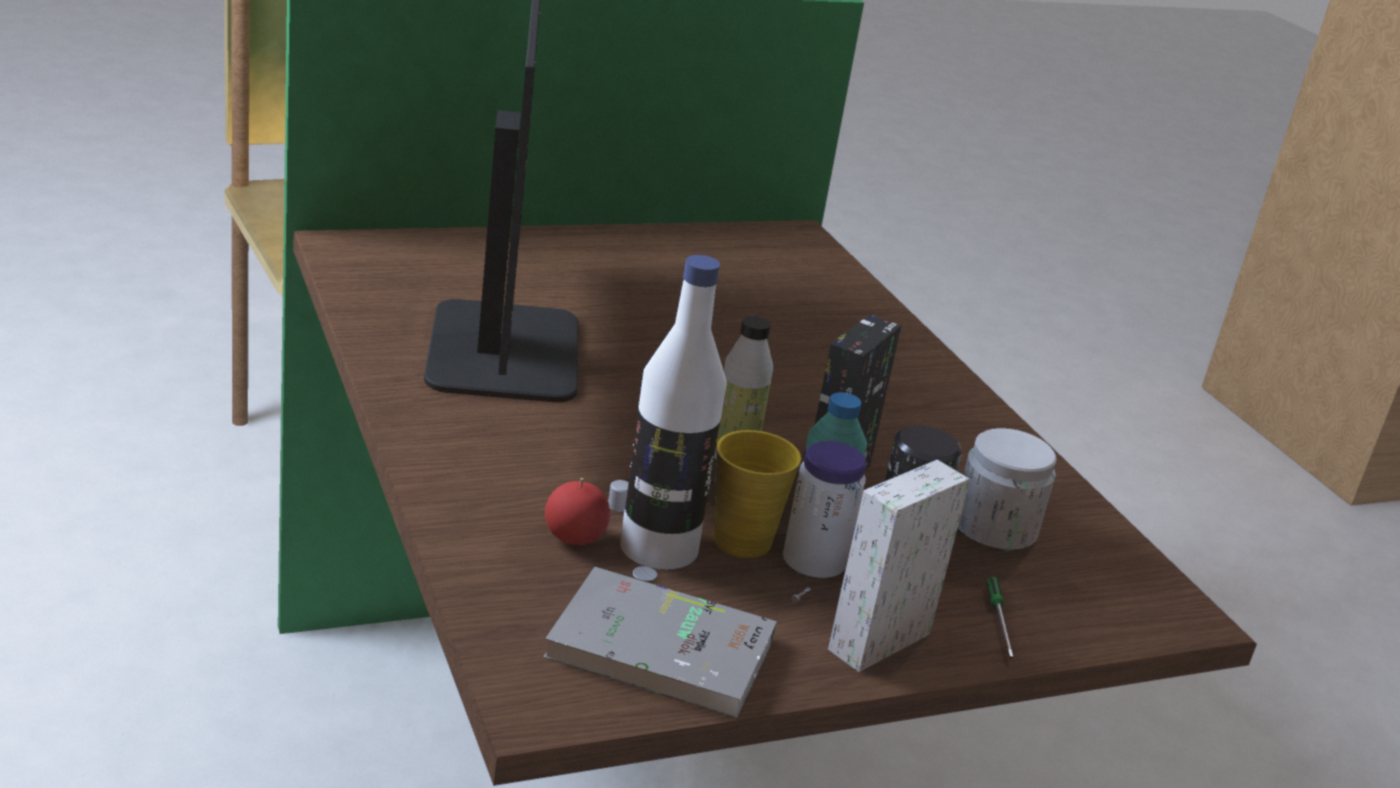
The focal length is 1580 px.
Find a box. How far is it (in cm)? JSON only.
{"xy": [897, 563], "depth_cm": 135.0}
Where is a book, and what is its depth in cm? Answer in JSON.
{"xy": [662, 641], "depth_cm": 135.7}
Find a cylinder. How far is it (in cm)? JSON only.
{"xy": [618, 495], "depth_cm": 155.2}
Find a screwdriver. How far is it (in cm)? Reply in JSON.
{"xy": [998, 604], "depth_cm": 149.8}
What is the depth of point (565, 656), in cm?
134.2
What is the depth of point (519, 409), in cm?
171.3
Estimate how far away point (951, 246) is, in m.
4.069
